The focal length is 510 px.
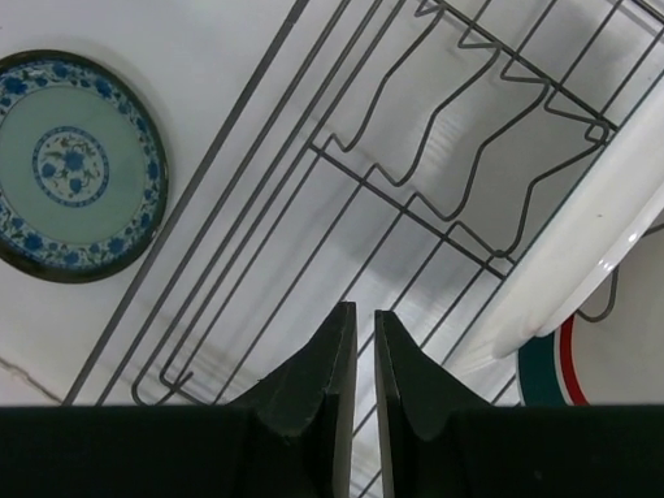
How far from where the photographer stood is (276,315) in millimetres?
355

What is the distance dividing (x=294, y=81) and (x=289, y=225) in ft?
0.302

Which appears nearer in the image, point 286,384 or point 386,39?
point 286,384

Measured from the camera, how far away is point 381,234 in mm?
333

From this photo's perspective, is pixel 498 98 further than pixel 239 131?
No

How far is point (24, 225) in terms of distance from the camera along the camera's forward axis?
36.5 centimetres

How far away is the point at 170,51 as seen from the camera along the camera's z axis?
1.086 ft

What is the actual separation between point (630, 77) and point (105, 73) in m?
0.324

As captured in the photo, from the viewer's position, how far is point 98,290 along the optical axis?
0.372 m

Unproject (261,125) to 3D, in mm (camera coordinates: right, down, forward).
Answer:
(-45, -79, 332)

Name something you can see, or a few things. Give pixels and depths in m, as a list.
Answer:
- white plate (621, 200): 0.146 m

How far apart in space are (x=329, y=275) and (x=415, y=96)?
12.7cm

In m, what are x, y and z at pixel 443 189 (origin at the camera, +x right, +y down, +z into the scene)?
(0.071, -0.038, 0.322)

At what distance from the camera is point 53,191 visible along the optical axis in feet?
1.180

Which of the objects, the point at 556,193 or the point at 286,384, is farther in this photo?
the point at 556,193

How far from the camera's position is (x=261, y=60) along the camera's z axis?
1.063 ft

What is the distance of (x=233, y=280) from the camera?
355 mm

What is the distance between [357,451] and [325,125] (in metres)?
0.226
